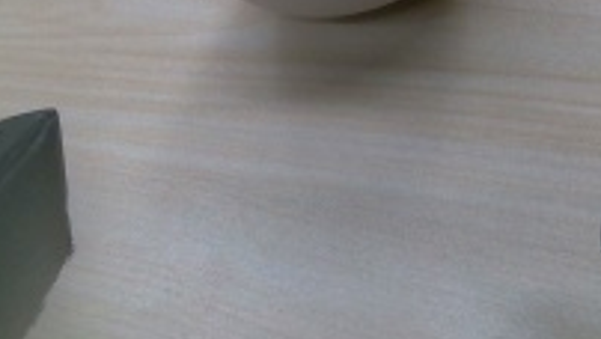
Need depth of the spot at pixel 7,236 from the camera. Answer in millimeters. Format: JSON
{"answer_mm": 78}
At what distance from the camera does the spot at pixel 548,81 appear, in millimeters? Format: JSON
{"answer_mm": 156}
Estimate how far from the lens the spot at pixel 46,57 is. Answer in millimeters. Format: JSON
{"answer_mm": 190}
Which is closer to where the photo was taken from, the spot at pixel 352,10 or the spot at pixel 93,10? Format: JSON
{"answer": "spot at pixel 352,10"}
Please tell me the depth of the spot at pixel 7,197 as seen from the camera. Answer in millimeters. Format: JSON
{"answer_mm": 77}
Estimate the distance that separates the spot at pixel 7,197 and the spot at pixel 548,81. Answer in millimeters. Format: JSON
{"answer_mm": 126}
